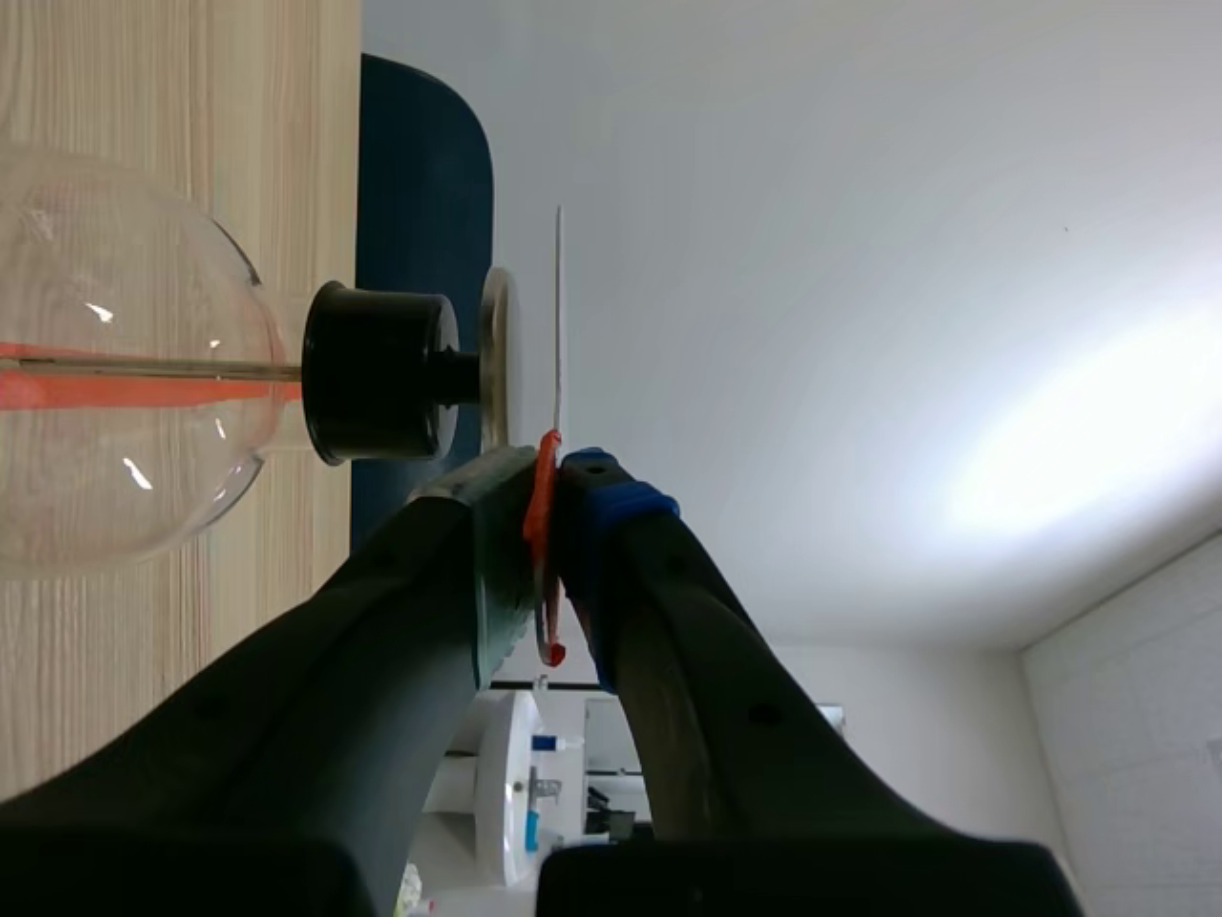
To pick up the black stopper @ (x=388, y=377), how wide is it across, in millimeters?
I'd put it at 35 millimeters.

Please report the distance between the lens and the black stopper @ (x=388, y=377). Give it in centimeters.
About 15 centimeters.

